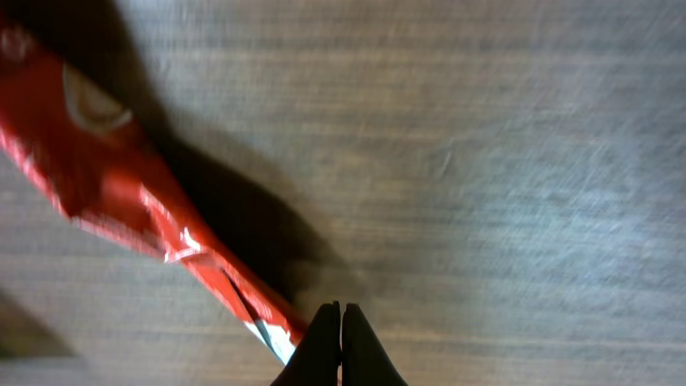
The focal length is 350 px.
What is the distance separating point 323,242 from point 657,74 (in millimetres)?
86

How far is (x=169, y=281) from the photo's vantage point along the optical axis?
11.7cm

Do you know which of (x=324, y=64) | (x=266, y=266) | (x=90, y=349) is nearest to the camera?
(x=324, y=64)

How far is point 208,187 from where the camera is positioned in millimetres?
94

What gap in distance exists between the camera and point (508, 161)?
84mm

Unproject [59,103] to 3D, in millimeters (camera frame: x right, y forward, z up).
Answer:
(-60, 74, 19)

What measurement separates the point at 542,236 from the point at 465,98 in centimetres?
4.8

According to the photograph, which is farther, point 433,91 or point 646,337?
point 646,337

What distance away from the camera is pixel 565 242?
3.81 inches

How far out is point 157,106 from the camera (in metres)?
0.08

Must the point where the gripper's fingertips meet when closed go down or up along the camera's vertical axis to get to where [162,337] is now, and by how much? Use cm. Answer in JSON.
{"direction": "down", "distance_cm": 2.2}

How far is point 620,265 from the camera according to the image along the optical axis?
10.0cm

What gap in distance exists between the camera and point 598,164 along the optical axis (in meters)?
0.08

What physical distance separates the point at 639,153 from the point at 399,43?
0.06 meters

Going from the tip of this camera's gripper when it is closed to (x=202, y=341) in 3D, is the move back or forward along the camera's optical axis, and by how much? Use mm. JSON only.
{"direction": "forward", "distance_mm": 40}

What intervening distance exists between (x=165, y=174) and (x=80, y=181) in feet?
0.06

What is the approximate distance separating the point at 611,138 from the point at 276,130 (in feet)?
0.26

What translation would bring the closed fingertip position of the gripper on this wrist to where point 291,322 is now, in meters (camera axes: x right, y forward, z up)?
(-0.014, 0.003, -0.002)

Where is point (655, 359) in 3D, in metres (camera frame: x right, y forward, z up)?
(0.112, 0.122, -0.059)

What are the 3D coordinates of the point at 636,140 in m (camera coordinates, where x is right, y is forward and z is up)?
(0.068, 0.079, 0.012)

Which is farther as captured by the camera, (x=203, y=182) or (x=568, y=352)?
(x=568, y=352)

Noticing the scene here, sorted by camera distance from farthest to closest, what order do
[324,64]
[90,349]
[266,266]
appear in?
1. [90,349]
2. [266,266]
3. [324,64]

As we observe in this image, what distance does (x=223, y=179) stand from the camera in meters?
0.09

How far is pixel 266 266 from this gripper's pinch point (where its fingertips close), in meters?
0.03

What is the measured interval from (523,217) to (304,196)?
0.06 m

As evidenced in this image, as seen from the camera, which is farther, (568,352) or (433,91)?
(568,352)

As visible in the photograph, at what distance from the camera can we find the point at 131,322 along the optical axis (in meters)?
0.13
